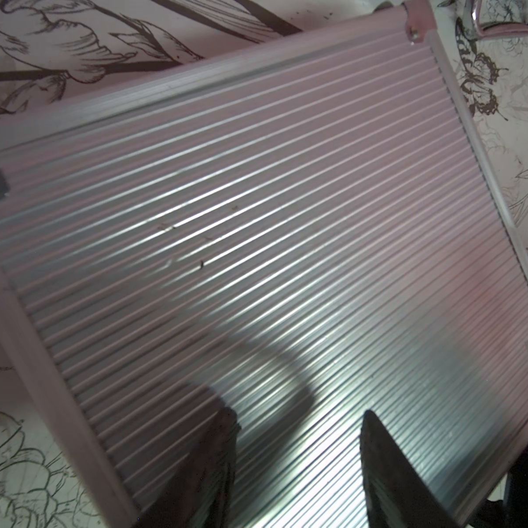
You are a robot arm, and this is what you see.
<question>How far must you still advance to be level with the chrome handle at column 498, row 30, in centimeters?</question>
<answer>23.5 cm.</answer>
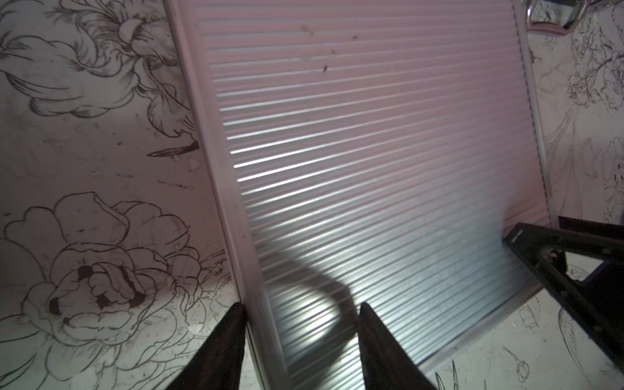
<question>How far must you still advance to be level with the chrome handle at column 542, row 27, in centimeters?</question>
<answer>22.7 cm.</answer>
